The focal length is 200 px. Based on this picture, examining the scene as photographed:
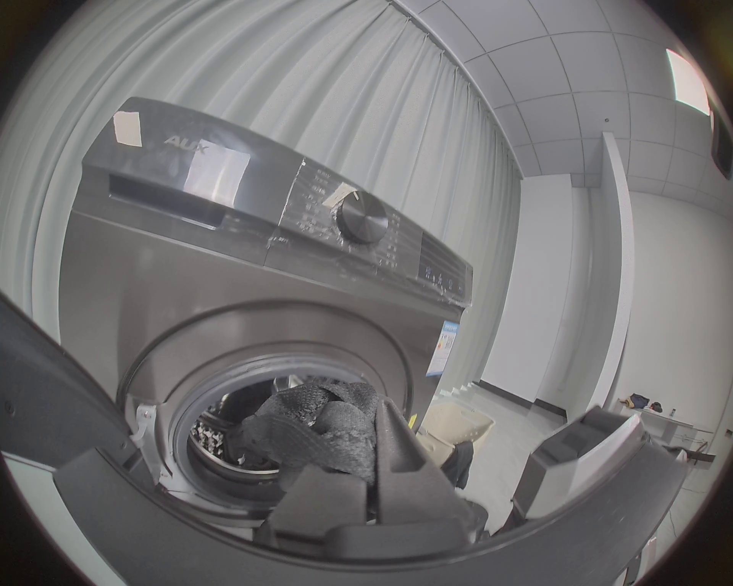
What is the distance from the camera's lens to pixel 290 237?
6.91 inches

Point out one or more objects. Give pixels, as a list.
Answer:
- cloth (314, 435)

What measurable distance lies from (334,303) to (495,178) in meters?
2.230

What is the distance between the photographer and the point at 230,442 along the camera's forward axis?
0.356 meters

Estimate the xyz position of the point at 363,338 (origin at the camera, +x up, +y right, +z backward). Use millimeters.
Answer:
(-62, -4, -261)

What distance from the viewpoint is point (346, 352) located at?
254 millimetres

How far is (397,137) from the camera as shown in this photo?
0.880 metres

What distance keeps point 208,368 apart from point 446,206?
135.5 cm

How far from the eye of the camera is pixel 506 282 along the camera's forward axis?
2026mm

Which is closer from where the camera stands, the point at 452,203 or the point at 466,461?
the point at 466,461

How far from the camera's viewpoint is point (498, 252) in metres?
1.756

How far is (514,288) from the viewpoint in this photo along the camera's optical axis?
6.759 feet

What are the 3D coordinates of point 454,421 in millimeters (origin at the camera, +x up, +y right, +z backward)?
(-632, 428, -808)

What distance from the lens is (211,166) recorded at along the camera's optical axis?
12.4cm

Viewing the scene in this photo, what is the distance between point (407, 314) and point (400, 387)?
140 mm

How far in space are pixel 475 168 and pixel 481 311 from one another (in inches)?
50.32

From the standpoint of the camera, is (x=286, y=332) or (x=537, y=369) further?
(x=537, y=369)

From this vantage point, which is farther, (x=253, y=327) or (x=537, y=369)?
(x=537, y=369)
